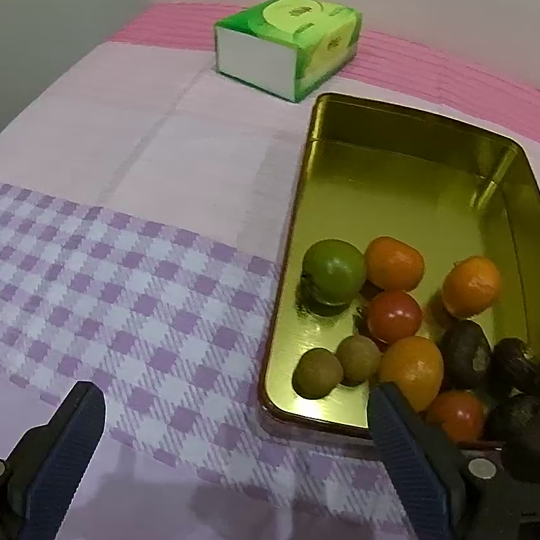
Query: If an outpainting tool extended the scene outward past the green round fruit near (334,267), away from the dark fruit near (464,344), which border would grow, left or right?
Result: left
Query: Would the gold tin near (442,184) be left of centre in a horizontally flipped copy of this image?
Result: yes
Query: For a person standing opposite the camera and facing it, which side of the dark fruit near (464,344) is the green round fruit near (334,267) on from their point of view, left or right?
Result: right
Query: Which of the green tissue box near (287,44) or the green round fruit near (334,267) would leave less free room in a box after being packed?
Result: the green tissue box
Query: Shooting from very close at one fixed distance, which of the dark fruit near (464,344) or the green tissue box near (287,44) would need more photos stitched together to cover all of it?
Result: the green tissue box
